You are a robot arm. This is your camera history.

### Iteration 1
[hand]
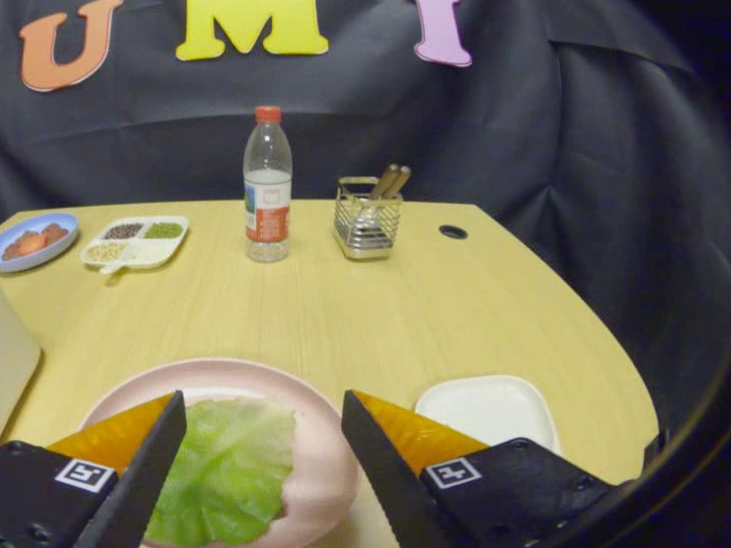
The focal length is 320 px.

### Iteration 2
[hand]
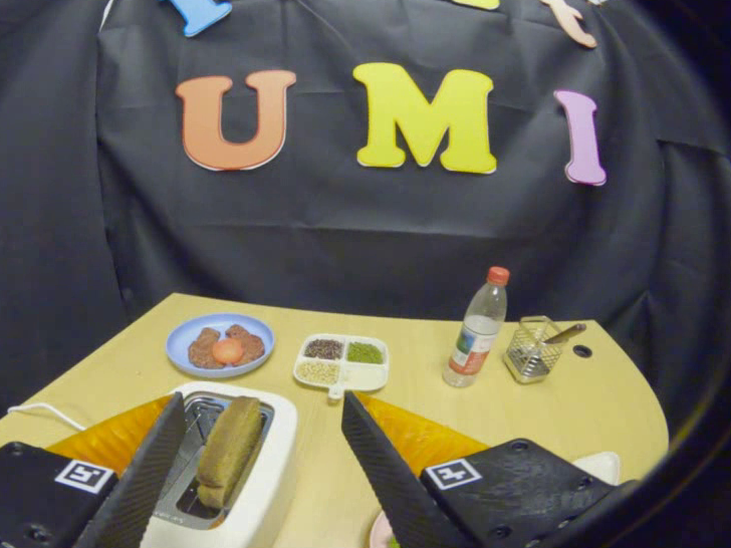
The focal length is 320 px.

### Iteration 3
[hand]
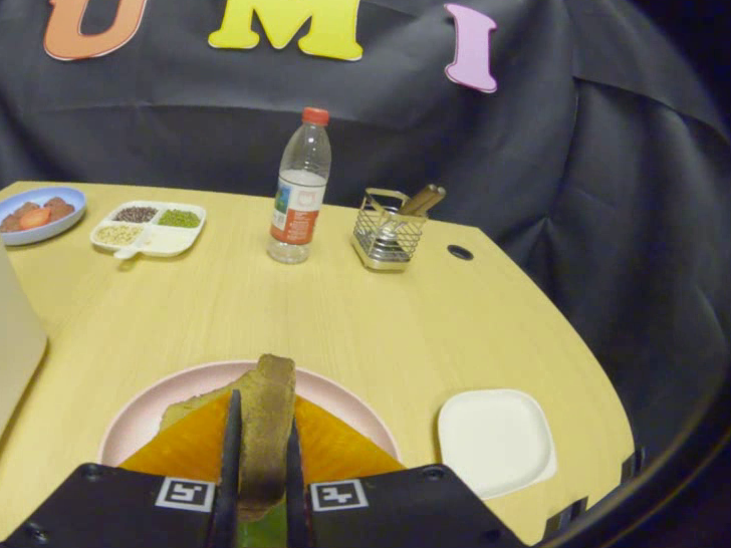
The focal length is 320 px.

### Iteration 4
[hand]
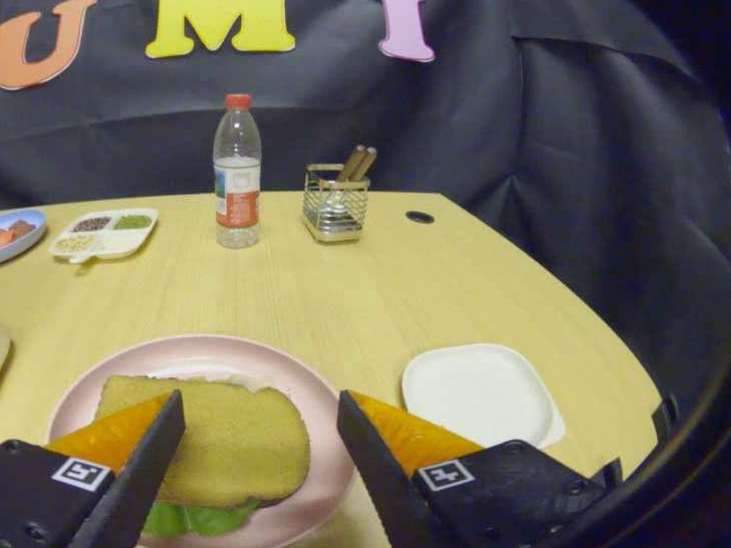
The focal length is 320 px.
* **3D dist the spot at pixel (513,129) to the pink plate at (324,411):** 103 centimeters.
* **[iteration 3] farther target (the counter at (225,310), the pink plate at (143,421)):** The counter.
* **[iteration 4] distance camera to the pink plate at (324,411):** 21 centimeters.
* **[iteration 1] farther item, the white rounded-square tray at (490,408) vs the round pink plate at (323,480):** The white rounded-square tray.
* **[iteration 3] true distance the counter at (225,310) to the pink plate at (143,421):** 18 centimeters.
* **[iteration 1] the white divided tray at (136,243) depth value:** 39 centimeters.
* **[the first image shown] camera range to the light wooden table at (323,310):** 37 centimeters.
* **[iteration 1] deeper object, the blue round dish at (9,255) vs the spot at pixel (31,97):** The spot at pixel (31,97).
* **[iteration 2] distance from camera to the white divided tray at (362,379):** 49 centimeters.
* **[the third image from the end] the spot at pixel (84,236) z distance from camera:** 60 centimeters.
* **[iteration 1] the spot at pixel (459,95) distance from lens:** 72 centimeters.
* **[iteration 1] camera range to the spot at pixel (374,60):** 62 centimeters.
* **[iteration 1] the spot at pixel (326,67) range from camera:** 60 centimeters.
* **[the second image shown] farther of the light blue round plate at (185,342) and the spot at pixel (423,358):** The spot at pixel (423,358).
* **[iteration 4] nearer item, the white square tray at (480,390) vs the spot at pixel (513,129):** The white square tray at (480,390).
